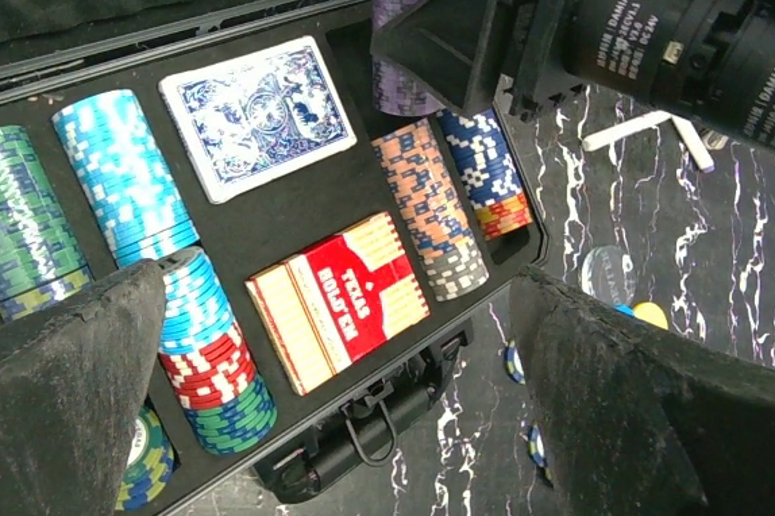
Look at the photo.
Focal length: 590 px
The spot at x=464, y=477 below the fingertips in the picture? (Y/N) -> Y
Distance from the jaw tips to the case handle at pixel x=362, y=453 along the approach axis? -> about 2.6cm
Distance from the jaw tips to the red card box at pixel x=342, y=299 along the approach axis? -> about 8.0cm
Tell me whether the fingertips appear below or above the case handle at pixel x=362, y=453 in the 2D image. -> above
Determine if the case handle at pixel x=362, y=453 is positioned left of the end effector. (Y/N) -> N
